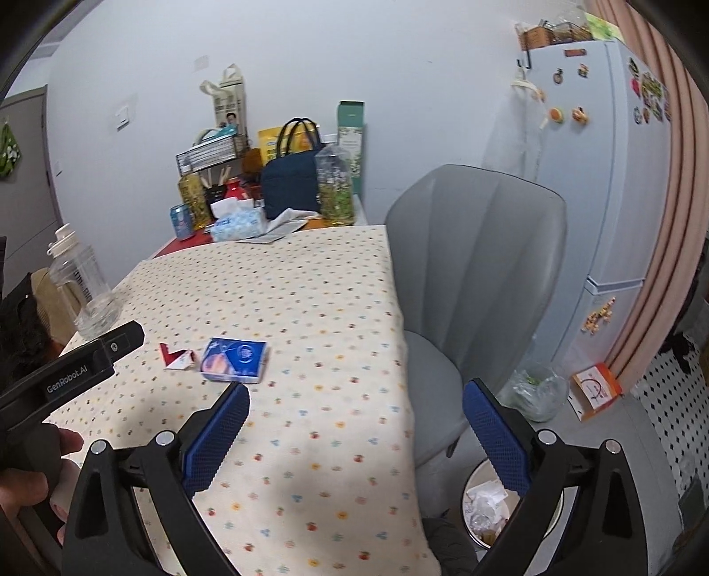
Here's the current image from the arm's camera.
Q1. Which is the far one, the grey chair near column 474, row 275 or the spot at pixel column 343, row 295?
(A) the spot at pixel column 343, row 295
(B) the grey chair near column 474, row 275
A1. B

